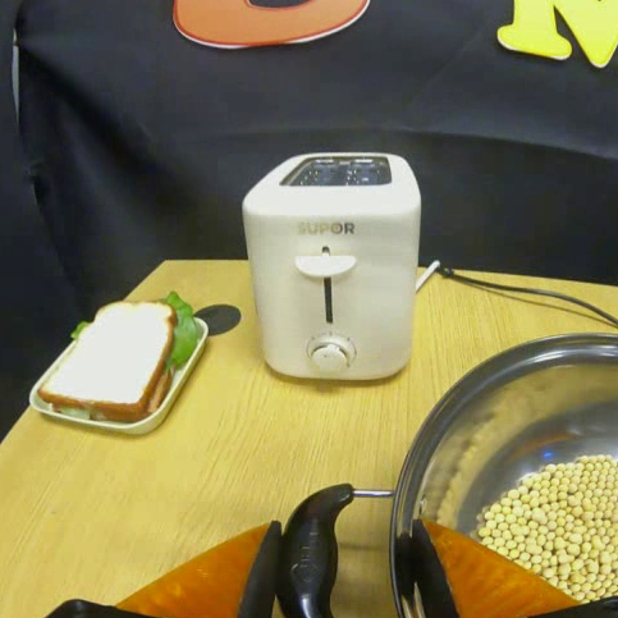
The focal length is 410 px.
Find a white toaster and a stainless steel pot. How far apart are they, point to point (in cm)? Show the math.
White toaster: at (329, 211), depth ≈ 22.7 cm
Stainless steel pot: at (580, 394), depth ≈ 22.3 cm
Difference in the image plane ≈ 19.6 cm
Depth difference = 22.7 - 22.3 = 0.4 cm
Distance = sqrt(difference in the image plane^2 + depth difference^2) = sqrt(19.6^2 + 0.4^2) = 19.6 cm
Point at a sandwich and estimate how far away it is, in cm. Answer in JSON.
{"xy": [108, 381], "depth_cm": 25.8}
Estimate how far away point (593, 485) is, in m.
0.21
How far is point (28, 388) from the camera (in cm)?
46.9
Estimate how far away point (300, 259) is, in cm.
24.1
